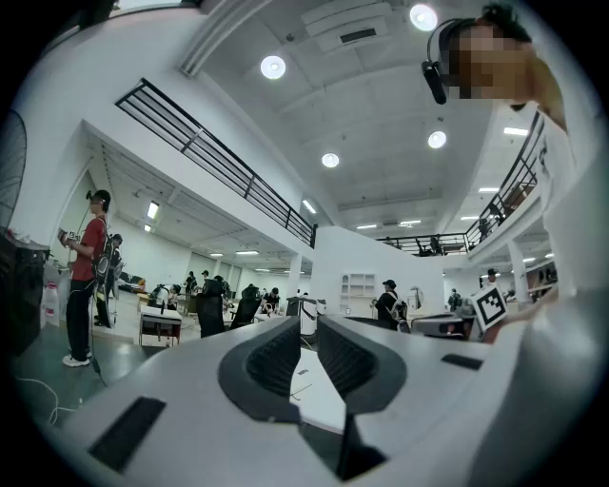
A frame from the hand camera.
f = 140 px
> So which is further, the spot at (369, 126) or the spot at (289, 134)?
spot at (289, 134)
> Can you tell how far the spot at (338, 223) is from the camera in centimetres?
757
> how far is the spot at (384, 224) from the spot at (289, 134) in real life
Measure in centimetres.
651
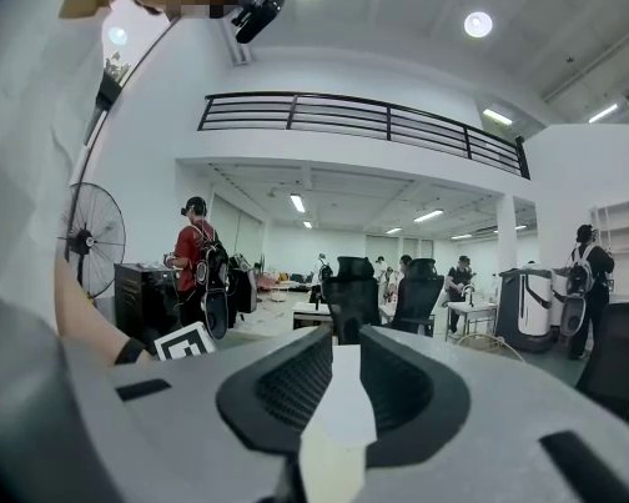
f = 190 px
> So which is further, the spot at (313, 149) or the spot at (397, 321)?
spot at (313, 149)
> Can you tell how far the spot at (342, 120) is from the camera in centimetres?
251
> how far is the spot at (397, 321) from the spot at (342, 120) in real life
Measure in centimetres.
287
